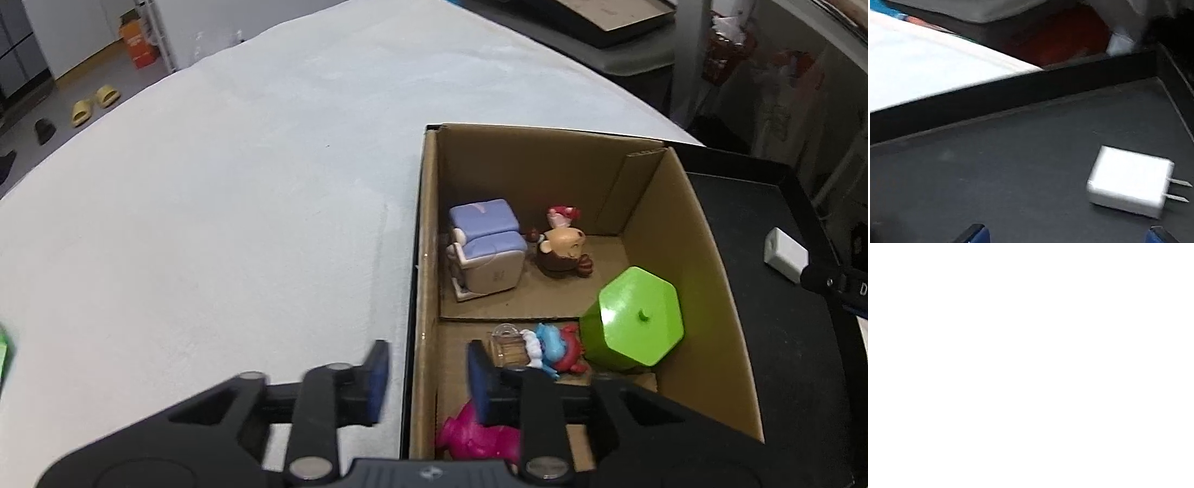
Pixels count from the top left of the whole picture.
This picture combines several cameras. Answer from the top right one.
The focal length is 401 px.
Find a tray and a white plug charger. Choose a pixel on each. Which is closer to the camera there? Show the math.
Tray: pixel (1001, 169), depth ≈ 28.5 cm
White plug charger: pixel (1128, 183), depth ≈ 24.0 cm
Depths: 24.0 < 28.5
Closer: white plug charger
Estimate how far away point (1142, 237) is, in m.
0.235
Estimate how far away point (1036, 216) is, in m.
0.255
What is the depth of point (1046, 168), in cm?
28.1
